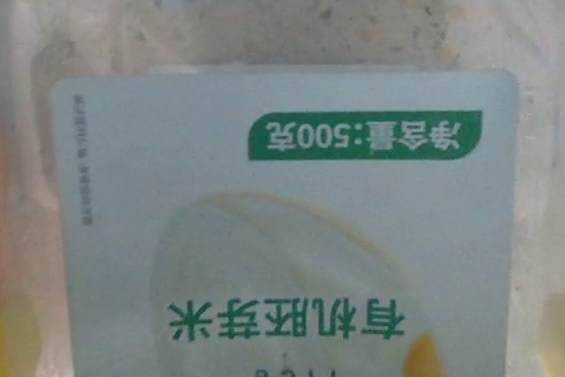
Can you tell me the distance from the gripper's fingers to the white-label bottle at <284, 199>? Something like 3.5 cm.
